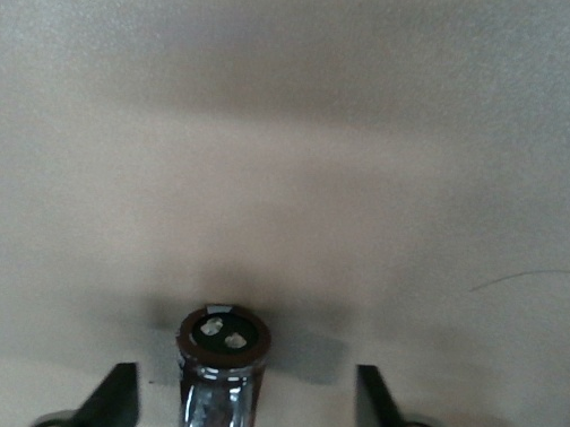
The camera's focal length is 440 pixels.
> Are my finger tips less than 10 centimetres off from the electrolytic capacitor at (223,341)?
yes
